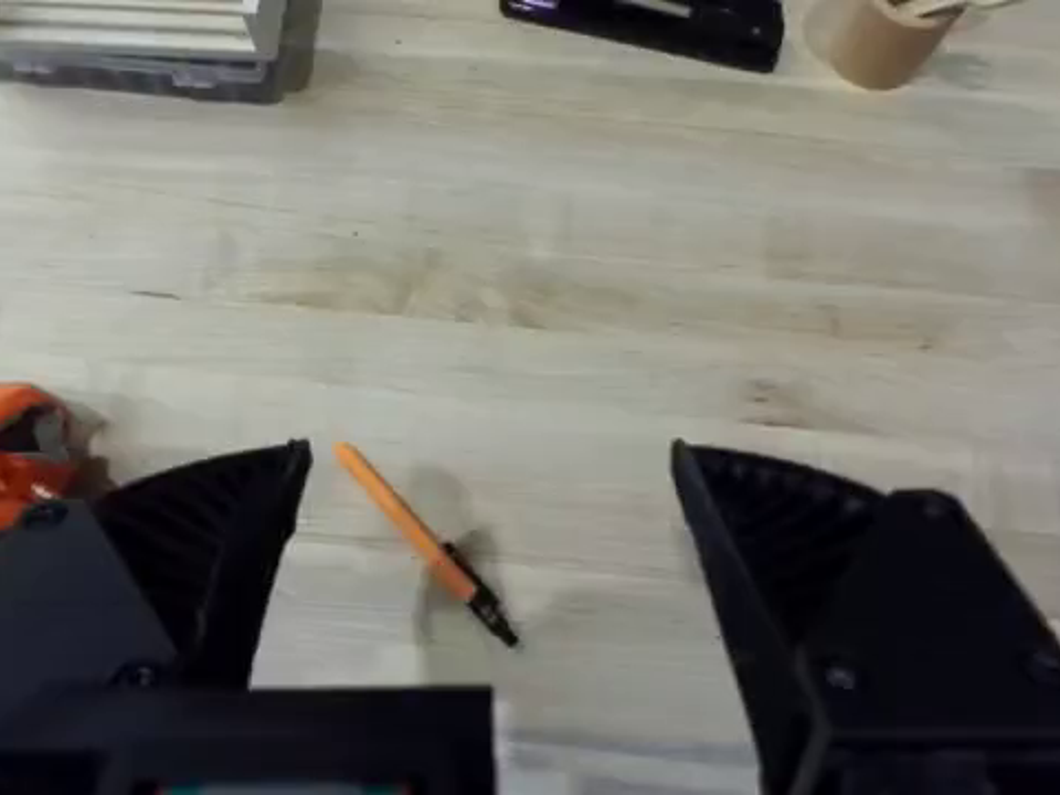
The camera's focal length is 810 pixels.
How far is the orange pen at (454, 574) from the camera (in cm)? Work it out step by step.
Physical span ≈ 14.5 cm
Edges: (342, 442), (515, 646)
Span in the image = sqrt((515 - 342)^2 + (646 - 442)^2) = 267 px
Depth = focal length * physical span / span in the image = 810 * 14.5 / 267 = 44.0 cm
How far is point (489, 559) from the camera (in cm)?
44.0
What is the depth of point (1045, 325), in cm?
47.2
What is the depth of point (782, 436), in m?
0.456
